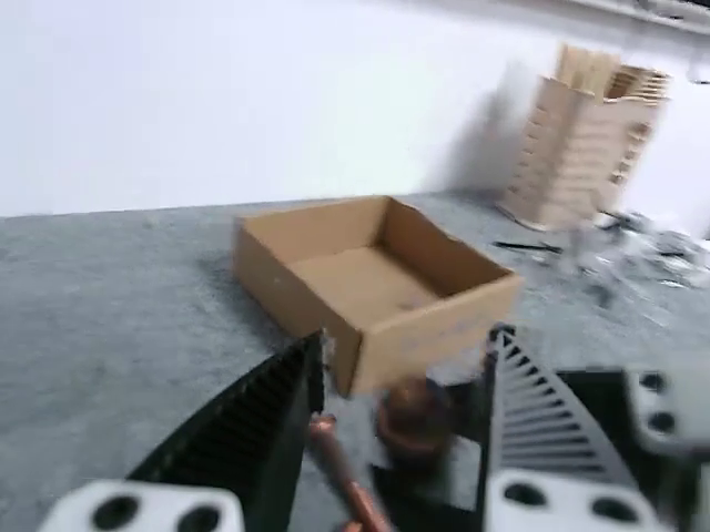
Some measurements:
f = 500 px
relative depth the point at (x=631, y=247) wrt the point at (x=139, y=235) (millimeters): 162
depth of the point at (x=204, y=170) (millimeters): 479
measured distance the point at (x=231, y=272) to the point at (x=631, y=247) (millimeters): 480
range the point at (x=66, y=229) to the point at (x=262, y=503) (millimeters): 433
the point at (x=231, y=272) vs the point at (x=262, y=503) nearer: point at (x=262, y=503)
camera range to the point at (x=83, y=315) (millimeters): 340
the point at (x=66, y=229) depth from viewpoint (millimeters): 436
